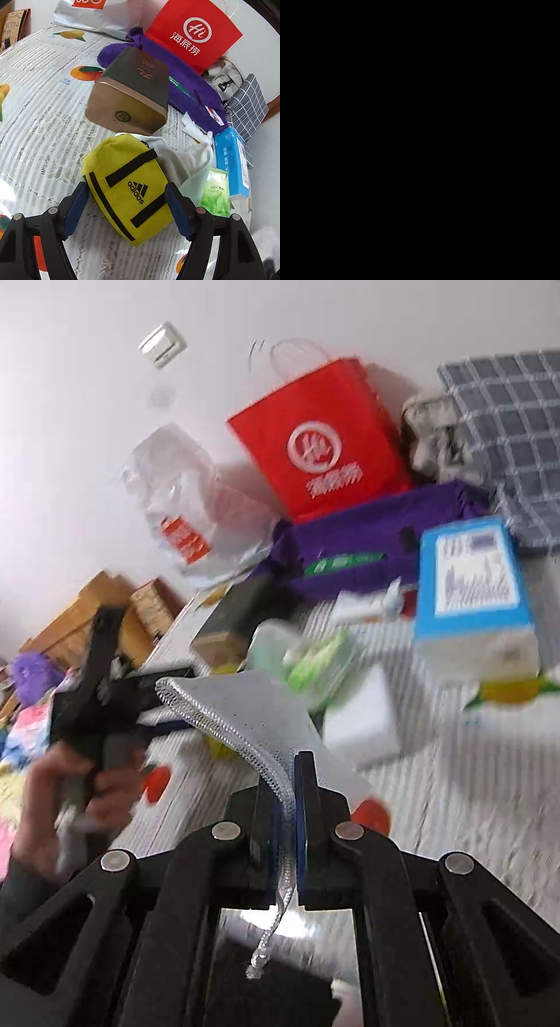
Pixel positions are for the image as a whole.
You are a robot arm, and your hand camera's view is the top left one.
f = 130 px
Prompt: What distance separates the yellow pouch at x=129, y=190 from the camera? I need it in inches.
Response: 4.5

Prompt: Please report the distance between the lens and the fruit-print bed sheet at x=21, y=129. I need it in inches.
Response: 4.0

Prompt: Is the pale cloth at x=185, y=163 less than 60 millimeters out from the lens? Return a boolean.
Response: false

